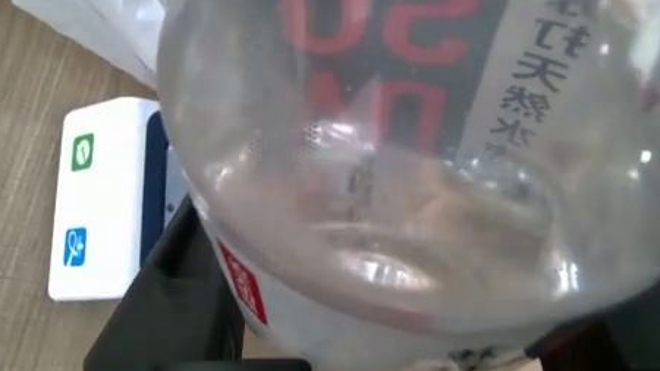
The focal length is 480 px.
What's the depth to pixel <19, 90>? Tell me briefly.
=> Somewhere near 234 millimeters.
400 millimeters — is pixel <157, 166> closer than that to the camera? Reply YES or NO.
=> YES
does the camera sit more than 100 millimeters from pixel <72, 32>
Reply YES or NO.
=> YES
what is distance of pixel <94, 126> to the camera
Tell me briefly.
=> It's roughly 234 millimeters from the lens.
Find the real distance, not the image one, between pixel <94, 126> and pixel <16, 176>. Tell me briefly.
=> Looks like 43 millimeters.
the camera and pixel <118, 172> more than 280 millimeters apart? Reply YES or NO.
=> NO
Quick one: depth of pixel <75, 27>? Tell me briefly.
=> Close to 239 millimeters.
